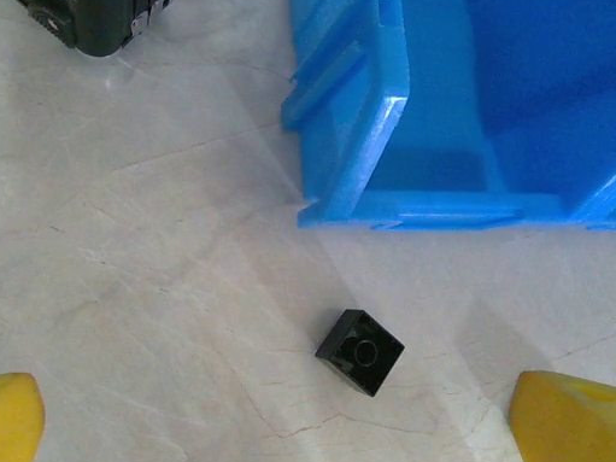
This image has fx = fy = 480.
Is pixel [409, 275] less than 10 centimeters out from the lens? No.
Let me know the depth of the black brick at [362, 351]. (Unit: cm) 24.6
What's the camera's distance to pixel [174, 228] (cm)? 23.8
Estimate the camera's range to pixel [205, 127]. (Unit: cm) 25.2
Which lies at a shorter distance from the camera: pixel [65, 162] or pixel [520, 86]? pixel [65, 162]
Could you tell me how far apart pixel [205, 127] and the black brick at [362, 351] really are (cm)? 14.4
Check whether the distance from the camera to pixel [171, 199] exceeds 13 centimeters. Yes.
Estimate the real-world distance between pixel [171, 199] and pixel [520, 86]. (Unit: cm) 21.4
